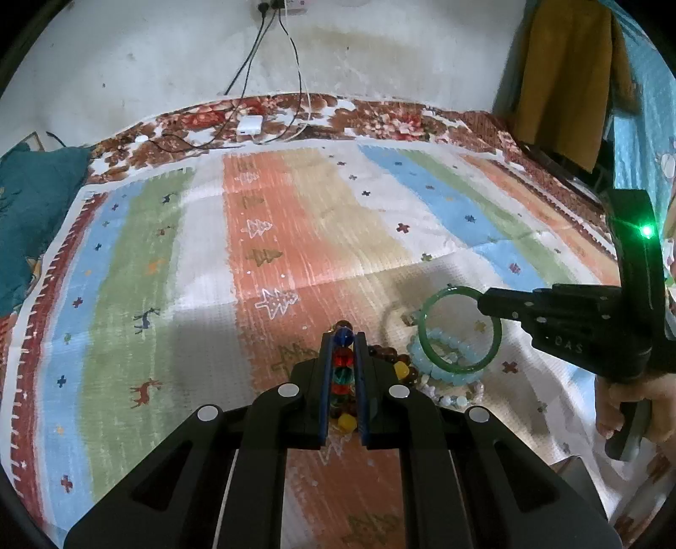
Camera-to-point at [359, 192] range, in cm? Round it. Leave out the unit.

42

Where along the depth axis is the point at [468, 129], counting from the camera, in cm? Round it. Leave out the unit.

84

Now find how far the point at [468, 129] is from the point at [375, 232]. Measure in cm. Round it. Leave out the unit.

87

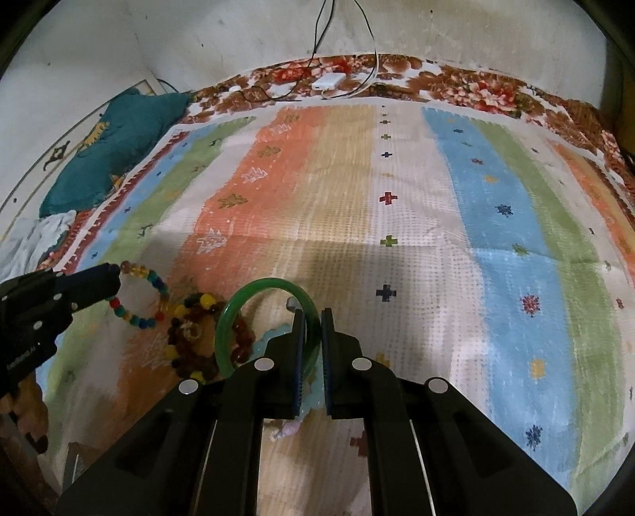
Camera-to-point at [409, 113] range, in cm? Round it. Leave out the unit.

41

Where along the depth axis is the point at [129, 332], counting from the camera, in cm? Round it. Leave out the unit.

19

Now find how far the point at [170, 341] is from the point at [129, 332]. Measure in cm. Round it. Leave out the unit.

7

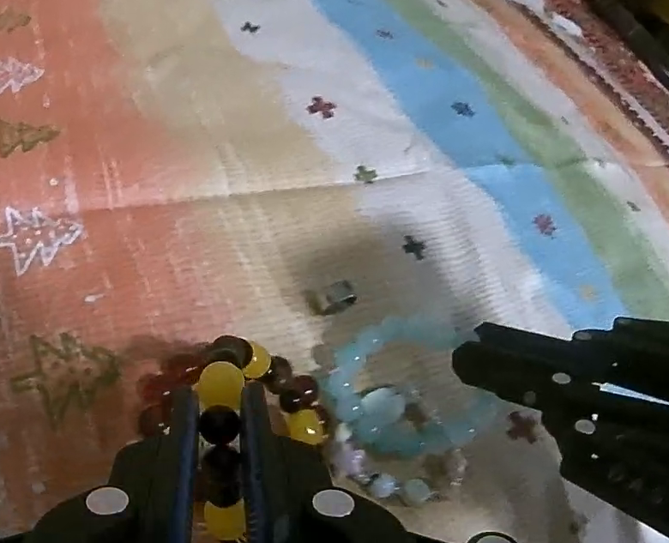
Camera-to-point at [137, 57] range, in cm? Round it. Leave out the unit.

31

Where along the depth axis is the point at [442, 436], counting from the camera, in cm? Round it. Leave out the unit.

23

Now find how far the point at [358, 359] is from the point at [137, 57]. Measure in cm. Round it. Leave out the unit.

24

